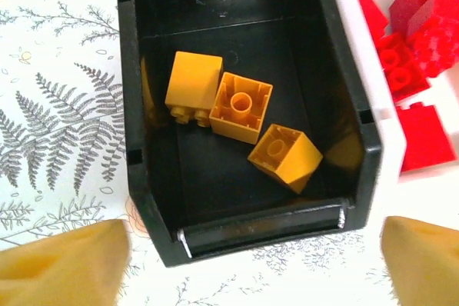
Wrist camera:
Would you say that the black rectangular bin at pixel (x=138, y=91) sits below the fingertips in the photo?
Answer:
No.
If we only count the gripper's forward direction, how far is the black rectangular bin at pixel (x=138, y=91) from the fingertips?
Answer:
7.0 cm.
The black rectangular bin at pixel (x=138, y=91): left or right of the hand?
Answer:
Left.
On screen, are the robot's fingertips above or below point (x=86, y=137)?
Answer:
Below.
